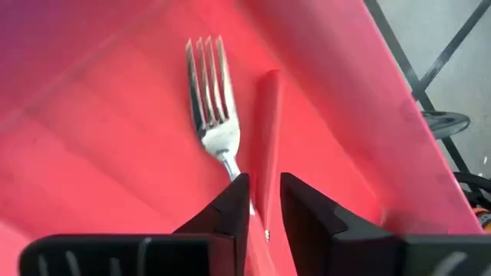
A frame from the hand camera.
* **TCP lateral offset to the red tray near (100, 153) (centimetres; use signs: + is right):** -9
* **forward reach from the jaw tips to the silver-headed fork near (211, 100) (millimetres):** 47
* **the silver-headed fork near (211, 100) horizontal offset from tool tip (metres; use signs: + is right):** -0.03
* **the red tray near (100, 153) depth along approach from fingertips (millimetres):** 24
